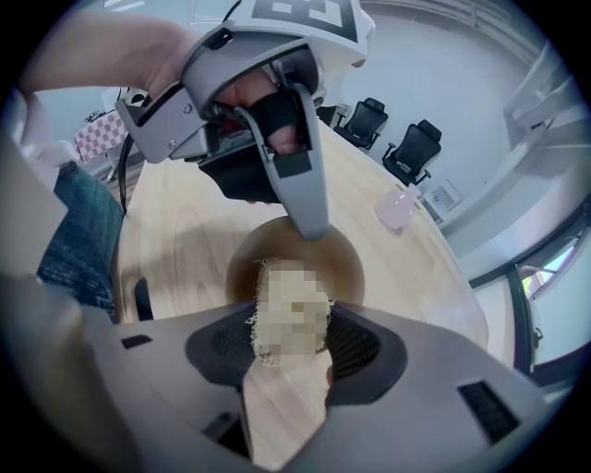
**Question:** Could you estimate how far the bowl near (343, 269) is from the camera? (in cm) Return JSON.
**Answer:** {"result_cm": 11.8}

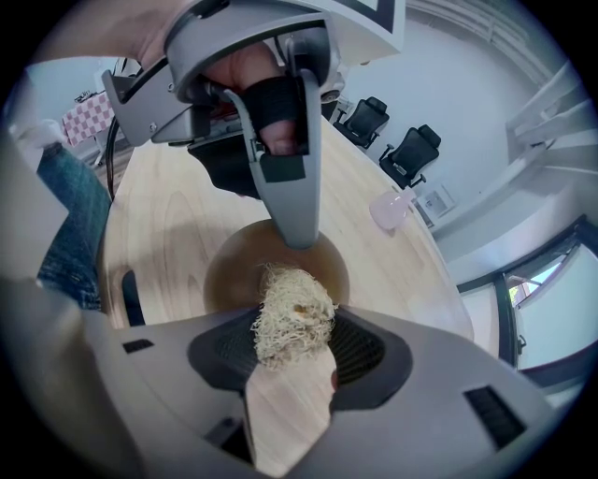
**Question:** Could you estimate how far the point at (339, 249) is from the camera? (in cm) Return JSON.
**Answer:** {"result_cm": 21.1}

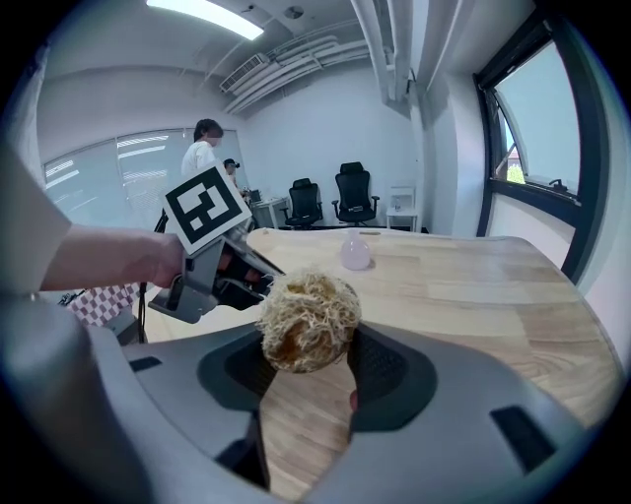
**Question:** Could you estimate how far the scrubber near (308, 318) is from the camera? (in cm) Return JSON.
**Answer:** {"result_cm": 6.6}

